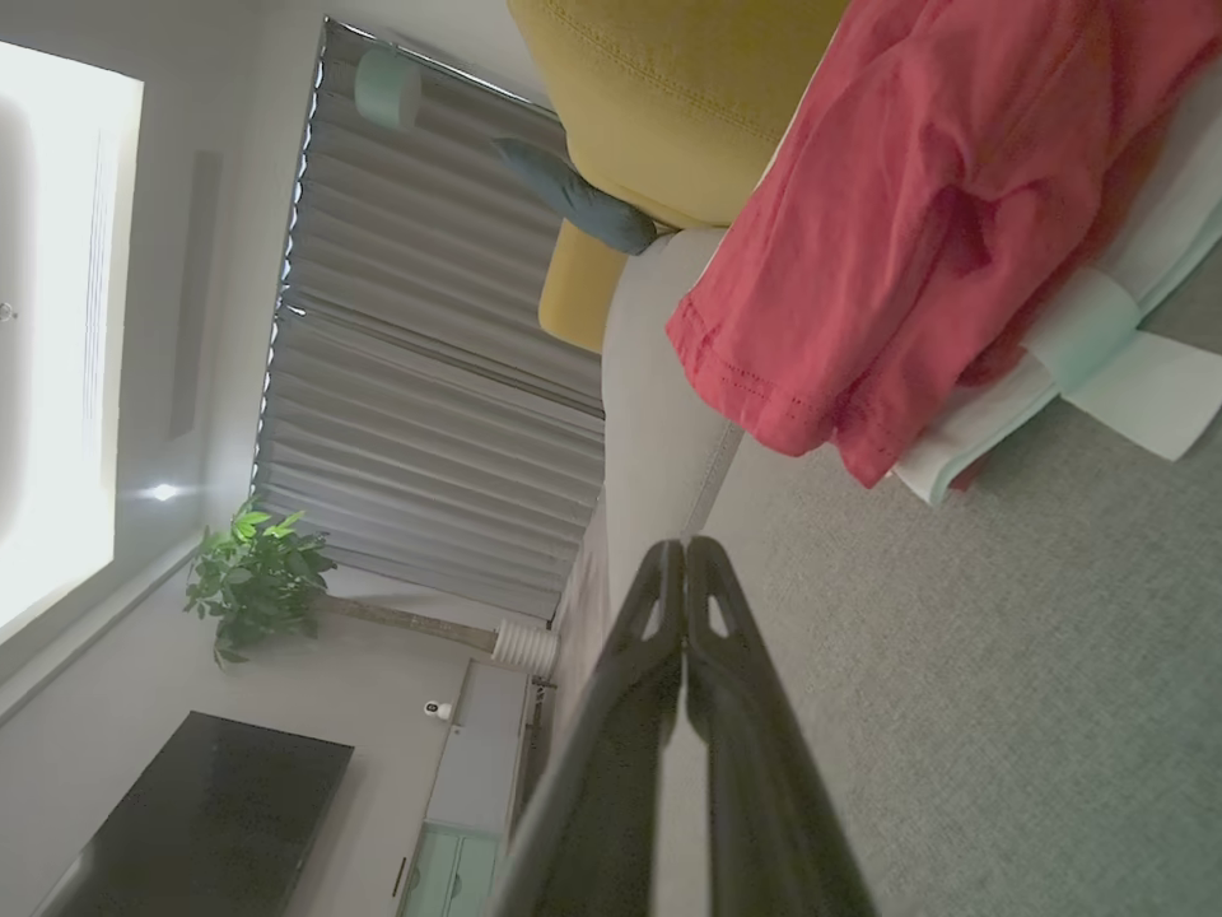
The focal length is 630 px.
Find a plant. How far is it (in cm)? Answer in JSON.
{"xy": [256, 583], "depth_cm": 323.3}
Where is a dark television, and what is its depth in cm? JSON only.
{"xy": [200, 845], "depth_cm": 226.8}
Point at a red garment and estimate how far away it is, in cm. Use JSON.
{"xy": [980, 99], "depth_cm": 14.4}
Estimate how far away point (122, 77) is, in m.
2.323
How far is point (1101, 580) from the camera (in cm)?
15.0
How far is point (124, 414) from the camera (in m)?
2.954
